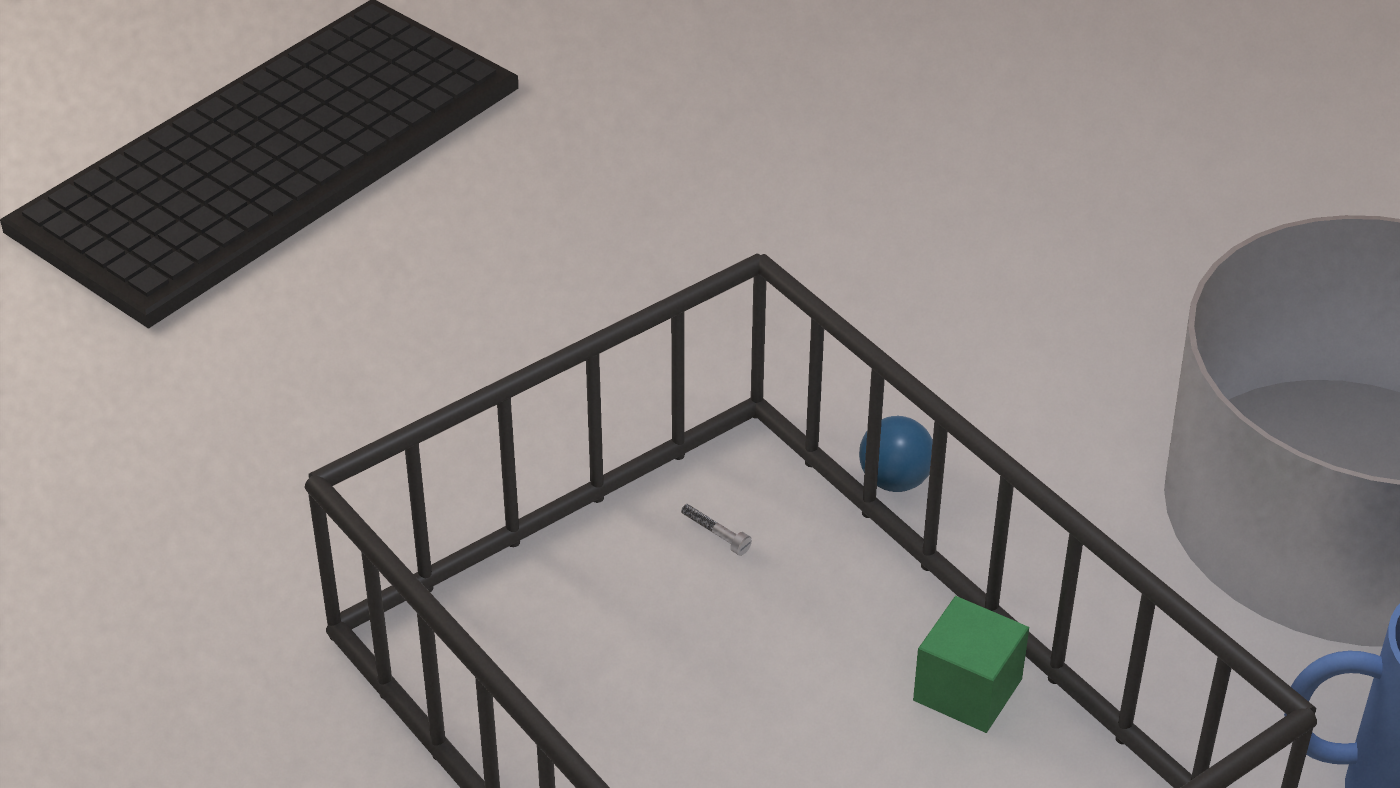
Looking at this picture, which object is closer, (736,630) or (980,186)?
(736,630)

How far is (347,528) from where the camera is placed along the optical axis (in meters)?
1.143

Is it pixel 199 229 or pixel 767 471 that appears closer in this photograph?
pixel 767 471

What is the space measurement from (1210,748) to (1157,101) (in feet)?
1.823

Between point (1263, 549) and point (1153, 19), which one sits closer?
point (1263, 549)

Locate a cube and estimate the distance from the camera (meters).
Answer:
(970, 663), 1.178 meters

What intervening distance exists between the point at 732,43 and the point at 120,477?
20.25 inches

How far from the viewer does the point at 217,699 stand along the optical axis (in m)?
1.211

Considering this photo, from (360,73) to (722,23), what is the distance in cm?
24.0

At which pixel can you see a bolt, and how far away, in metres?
(718, 529), 1.284 metres

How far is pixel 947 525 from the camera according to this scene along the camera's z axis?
51.12 inches

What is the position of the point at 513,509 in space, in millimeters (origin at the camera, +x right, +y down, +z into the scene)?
(-94, 58, 1267)

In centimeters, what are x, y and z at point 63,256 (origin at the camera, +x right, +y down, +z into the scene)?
(-36.4, -7.9, 143.4)

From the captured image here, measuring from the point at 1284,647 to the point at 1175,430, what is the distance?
123 millimetres

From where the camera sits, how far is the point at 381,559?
3.697ft

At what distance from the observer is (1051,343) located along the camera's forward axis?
1.402 meters

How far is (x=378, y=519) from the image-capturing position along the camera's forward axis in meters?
1.300

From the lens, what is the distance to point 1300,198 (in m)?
1.498

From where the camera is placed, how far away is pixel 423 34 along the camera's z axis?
1.590m
